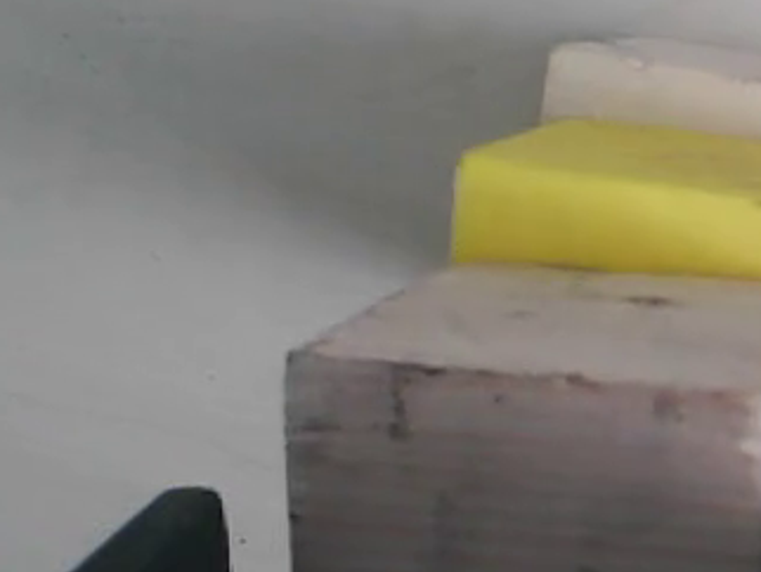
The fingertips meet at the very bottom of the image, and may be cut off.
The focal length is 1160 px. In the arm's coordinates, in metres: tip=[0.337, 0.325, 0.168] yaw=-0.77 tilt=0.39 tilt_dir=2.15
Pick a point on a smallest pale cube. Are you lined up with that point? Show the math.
Smallest pale cube: at (549, 462)
Going straight down, the gripper lands at: (510, 569)
Error right in the image: about 0.004 m
Error up in the image: about 0.013 m
Image right, in the arm's axes = (cos(yaw), sin(yaw)) = (cos(-0.77), sin(-0.77)) = (0.718, -0.696)
Image up, in the arm's axes = (-sin(yaw), cos(yaw)) = (0.696, 0.718)
Move = error right * image right + error up * image up = 0.004 * (0.718, -0.696) + 0.013 * (0.696, 0.718) = (0.012, 0.007) m
New position = tip + move = (0.337, 0.325) + (0.012, 0.007) = (0.349, 0.332) m
Distance to move = sqrt(0.012^2 + 0.007^2) = 0.014 m
Lined up (within 0.02 m)? 0.014 < 0.02, so yes
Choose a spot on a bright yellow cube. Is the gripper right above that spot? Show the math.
Bright yellow cube: at (570, 195)
Going straight down, the gripper lands at: (510, 569)
Error right in the image: about -0.009 m, after correcting for the viewing angle (in raw pixels, the point is right of the landing spot)
Error up in the image: about 0.028 m
Image right, in the arm's axes = (cos(yaw), sin(yaw)) = (cos(-0.77), sin(-0.77)) = (0.718, -0.696)
Image up, in the arm's axes = (-sin(yaw), cos(yaw)) = (0.696, 0.718)
Move = error right * image right + error up * image up = -0.009 * (0.718, -0.696) + 0.028 * (0.696, 0.718) = (0.013, 0.026) m
New position = tip + move = (0.337, 0.325) + (0.013, 0.026) = (0.350, 0.351) m
Distance to move = sqrt(0.013^2 + 0.026^2) = 0.029 m
Lined up (within 0.02 m)? 0.029 >= 0.02, so no
